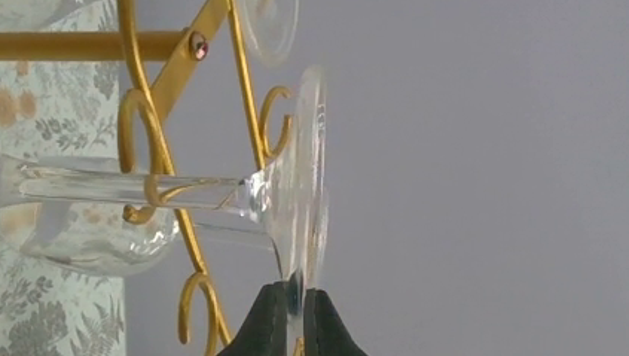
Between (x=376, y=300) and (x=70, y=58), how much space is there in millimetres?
715

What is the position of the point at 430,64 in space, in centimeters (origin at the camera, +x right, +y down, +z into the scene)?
(15.4, -14.9, 85.9)

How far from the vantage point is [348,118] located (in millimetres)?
883

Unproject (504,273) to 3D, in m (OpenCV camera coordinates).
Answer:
(0.253, 0.127, 0.848)

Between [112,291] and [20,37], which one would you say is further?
[112,291]

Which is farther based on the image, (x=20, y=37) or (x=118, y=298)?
(x=118, y=298)

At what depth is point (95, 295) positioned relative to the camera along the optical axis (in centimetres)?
79.6

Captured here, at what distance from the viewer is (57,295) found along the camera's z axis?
710mm

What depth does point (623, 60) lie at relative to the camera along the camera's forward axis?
31.90 inches

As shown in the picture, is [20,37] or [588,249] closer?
[20,37]

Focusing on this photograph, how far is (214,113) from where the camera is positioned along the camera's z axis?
0.919 metres

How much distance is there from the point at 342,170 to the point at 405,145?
92mm

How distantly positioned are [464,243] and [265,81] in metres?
0.354

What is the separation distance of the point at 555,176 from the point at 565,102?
9.6 centimetres

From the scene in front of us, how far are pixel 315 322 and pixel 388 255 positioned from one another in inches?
30.58

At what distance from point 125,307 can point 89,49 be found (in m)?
0.748

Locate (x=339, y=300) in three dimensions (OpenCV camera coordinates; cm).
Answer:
(3.5, 17.2, 89.5)

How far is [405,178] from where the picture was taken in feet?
2.856

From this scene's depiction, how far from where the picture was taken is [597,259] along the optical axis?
824mm

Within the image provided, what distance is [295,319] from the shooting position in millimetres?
117

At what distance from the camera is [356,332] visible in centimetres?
89.2
